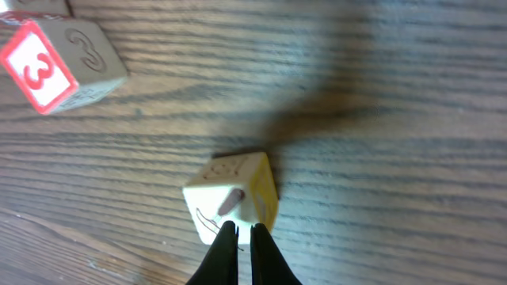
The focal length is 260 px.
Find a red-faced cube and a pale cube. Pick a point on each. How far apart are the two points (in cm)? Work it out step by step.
Red-faced cube: at (60, 60), depth ≈ 10.0 cm
Pale cube: at (230, 193), depth ≈ 9.7 cm
Offset across the image ≈ 8.5 cm
Depth offset = 10.0 − 9.7 = 0.3 cm
Straight-line distance = √(offset across the image² + depth offset²) = √(8.5² + 0.3²) = 8.5 cm
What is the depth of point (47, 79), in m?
0.10
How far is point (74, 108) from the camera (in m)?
0.15
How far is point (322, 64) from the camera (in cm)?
10.2
